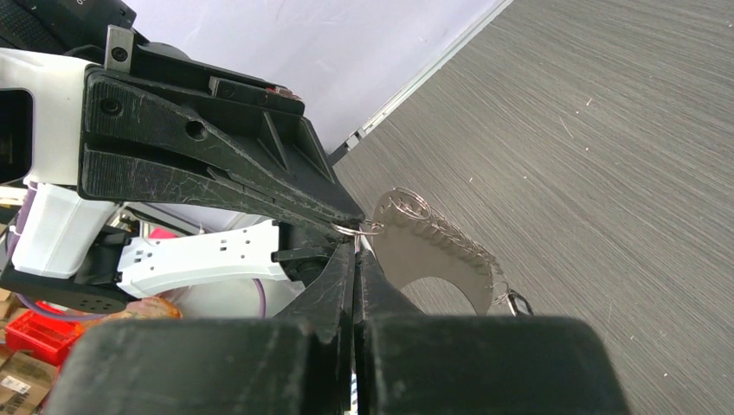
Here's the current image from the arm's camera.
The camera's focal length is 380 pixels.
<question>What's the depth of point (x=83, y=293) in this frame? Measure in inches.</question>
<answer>16.2 inches</answer>
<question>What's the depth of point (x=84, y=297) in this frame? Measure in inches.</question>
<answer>16.4 inches</answer>
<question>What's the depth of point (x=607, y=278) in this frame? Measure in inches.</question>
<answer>14.3 inches</answer>
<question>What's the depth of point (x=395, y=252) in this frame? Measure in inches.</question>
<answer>6.9 inches</answer>
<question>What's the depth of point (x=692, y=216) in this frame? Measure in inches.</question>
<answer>13.6 inches</answer>
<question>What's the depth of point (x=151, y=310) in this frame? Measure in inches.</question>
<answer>27.2 inches</answer>
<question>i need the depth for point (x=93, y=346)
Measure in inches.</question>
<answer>1.3 inches</answer>
